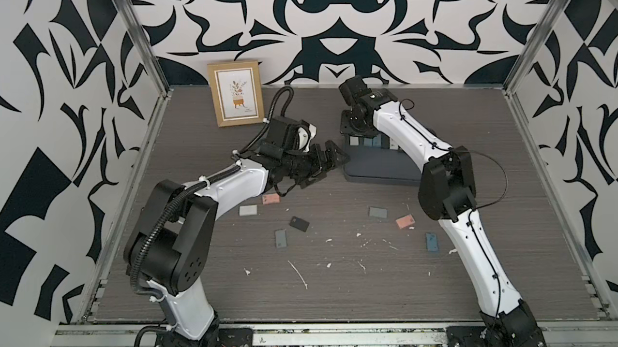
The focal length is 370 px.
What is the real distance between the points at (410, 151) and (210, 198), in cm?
38.8
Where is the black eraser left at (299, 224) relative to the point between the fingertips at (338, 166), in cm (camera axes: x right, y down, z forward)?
-9.7, 14.8, 3.1
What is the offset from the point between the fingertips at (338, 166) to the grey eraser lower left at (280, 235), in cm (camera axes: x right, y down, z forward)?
-14.1, 16.9, 0.1
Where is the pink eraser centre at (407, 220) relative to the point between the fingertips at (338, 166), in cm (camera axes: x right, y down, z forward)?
17.8, 13.9, 2.9
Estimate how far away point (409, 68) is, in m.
1.227
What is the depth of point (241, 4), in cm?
103.4
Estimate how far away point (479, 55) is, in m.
1.189
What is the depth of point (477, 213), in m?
0.693
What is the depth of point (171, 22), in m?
1.075
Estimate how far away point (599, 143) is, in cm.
89.0
